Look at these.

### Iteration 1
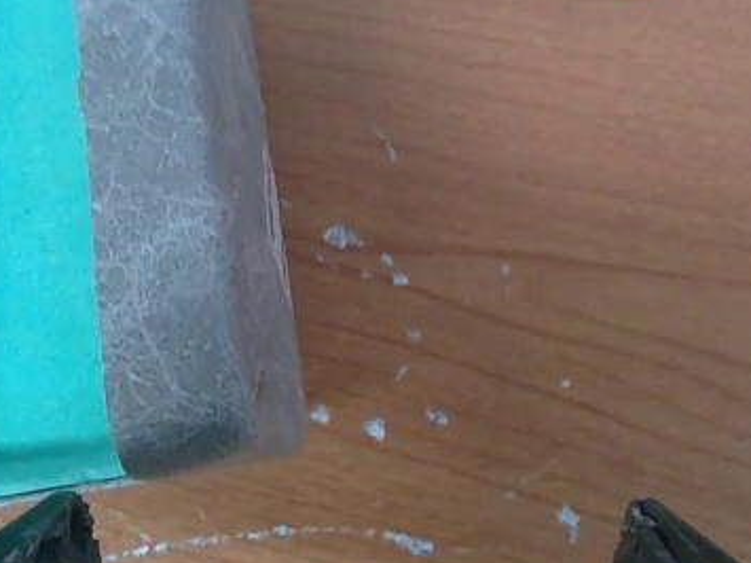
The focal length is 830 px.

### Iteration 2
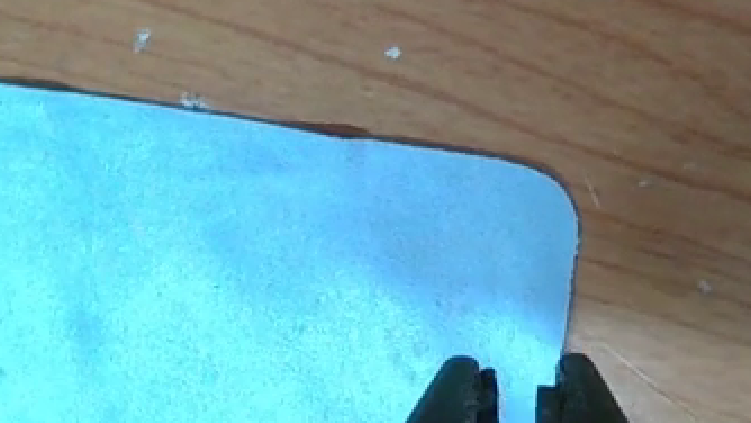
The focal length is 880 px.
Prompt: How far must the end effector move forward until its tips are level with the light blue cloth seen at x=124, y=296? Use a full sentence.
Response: Measured along the approach axis, the fingertips are short of the light blue cloth seen at x=124, y=296 by 30 millimetres.

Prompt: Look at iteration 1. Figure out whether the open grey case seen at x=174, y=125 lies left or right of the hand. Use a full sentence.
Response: To center on the open grey case seen at x=174, y=125, the arm must translate left.

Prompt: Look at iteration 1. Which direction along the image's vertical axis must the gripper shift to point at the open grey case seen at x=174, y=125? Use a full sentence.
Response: In the wrist camera frame, the gripper points at the open grey case seen at x=174, y=125 by going up.

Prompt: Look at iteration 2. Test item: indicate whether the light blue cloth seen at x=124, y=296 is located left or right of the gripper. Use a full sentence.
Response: Measured against the claw, the light blue cloth seen at x=124, y=296 lies left.

